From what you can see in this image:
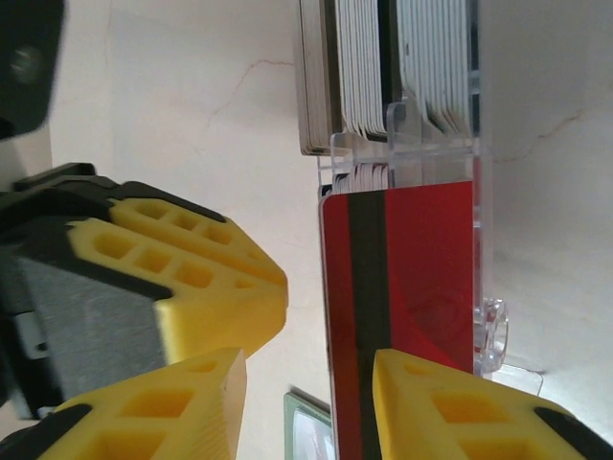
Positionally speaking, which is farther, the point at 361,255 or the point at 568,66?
the point at 568,66

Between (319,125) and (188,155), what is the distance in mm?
197

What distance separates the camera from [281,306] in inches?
4.63

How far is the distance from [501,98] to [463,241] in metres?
0.103

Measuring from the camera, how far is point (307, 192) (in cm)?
23.7

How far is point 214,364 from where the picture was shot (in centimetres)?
8.0

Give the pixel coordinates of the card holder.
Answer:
(431, 161)

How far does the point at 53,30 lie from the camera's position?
4.25 inches

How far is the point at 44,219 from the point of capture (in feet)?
0.370

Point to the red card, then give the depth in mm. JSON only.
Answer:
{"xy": [420, 278], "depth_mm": 88}

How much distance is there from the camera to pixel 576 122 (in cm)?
14.5

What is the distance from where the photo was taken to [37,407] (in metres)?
0.117

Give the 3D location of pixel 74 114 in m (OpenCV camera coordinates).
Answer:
(-0.283, -0.142, 0.459)

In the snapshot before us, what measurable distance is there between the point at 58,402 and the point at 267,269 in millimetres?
77

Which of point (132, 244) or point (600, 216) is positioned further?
point (600, 216)

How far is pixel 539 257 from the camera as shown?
16.0cm

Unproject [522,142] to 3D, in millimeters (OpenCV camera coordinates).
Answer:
(92, -37, 157)

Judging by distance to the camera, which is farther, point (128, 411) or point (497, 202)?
point (497, 202)

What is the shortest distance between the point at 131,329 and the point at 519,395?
0.285 ft
